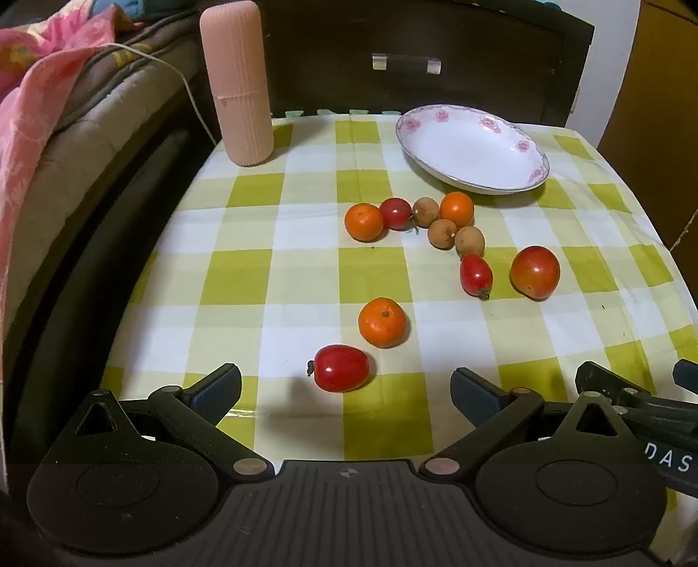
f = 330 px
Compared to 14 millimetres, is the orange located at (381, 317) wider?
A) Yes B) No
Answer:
A
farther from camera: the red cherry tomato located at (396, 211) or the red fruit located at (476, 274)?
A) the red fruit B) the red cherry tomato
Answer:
B
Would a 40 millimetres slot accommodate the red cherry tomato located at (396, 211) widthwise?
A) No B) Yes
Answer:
B
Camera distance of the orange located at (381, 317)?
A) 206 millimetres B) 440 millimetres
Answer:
A
